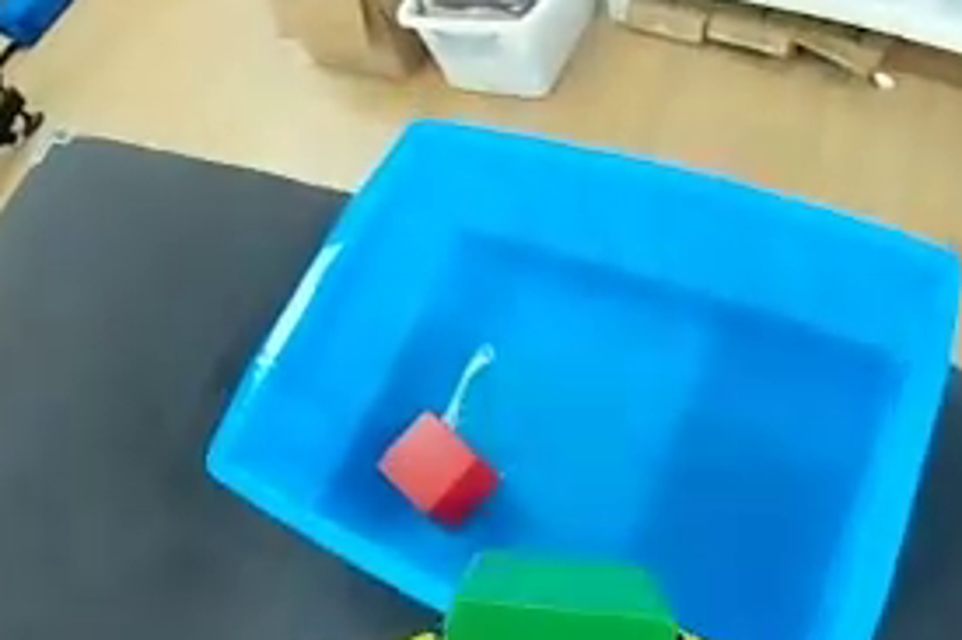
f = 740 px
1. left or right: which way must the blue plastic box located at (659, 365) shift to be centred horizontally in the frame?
Left
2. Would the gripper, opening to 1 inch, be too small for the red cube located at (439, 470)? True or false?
True
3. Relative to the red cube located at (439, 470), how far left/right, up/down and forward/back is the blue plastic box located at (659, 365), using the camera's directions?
3.3 inches to the right, then 1.5 inches up, then 1.3 inches forward
